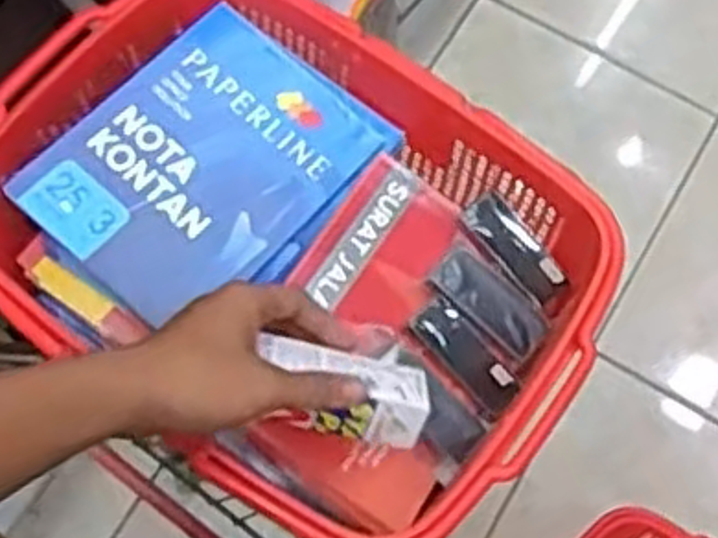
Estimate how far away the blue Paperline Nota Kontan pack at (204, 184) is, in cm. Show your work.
Edge pixels: (87, 281), (306, 63)
True size: about 21.3 cm
Size in the image = sqrt((306 - 87)^2 + (281 - 63)^2) = 309 px
Focal length: about 1150 px
Depth = focal length * true size / size in the image = 1150 * 21.3 / 309 = 79.3 cm
